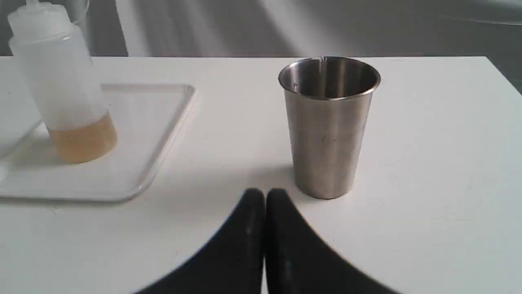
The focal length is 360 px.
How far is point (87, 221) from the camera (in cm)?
35.9
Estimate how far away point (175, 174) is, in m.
0.420
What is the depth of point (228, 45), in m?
1.082
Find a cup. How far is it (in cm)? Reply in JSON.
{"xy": [328, 130], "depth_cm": 31.3}
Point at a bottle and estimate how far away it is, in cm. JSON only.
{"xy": [65, 86], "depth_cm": 40.2}
